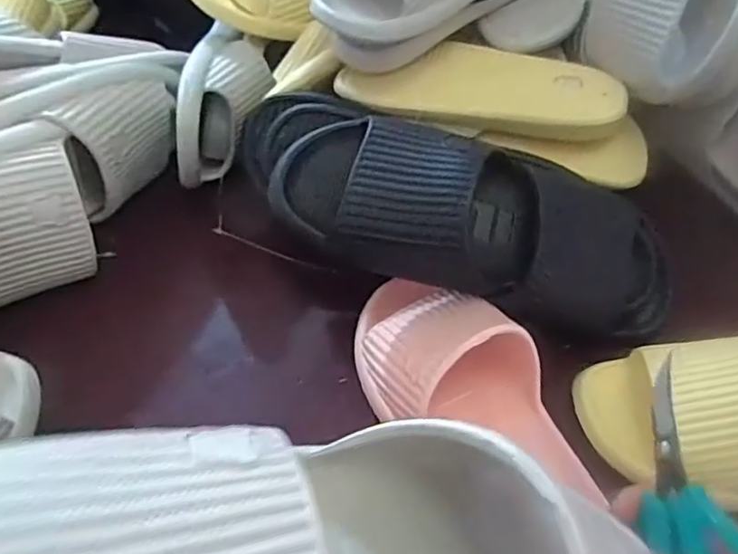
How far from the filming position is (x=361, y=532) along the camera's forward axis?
0.700 ft

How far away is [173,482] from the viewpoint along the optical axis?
17.0 cm

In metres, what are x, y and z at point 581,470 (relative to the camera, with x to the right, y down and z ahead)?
(0.131, 0.118, 0.359)

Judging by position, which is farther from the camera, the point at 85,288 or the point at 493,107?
the point at 85,288

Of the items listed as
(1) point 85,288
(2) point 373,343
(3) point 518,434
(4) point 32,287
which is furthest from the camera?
(1) point 85,288

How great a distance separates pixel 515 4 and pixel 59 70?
401 mm

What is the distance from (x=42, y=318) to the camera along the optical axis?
21.30 inches

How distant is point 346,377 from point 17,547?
0.301 meters

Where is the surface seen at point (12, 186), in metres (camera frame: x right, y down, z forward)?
(-0.234, -0.062, 0.438)

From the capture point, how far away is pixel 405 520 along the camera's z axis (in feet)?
0.746

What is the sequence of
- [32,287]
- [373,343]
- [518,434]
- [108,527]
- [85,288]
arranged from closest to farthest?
[108,527] < [518,434] < [373,343] < [32,287] < [85,288]

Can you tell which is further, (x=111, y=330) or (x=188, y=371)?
(x=111, y=330)

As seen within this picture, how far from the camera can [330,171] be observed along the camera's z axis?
16.67 inches

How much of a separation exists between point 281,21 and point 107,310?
0.309m

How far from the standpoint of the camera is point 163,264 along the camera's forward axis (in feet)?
1.931

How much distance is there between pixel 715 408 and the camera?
35.3 centimetres

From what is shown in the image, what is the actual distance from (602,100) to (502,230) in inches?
6.17

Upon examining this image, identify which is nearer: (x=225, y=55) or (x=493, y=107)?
(x=493, y=107)

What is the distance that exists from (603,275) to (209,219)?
1.196 ft

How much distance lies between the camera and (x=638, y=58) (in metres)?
0.462

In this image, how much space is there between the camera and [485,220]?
0.430 m

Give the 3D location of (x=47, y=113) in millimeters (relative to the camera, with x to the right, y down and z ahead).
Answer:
(-233, -122, 478)

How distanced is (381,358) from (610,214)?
19.5 cm
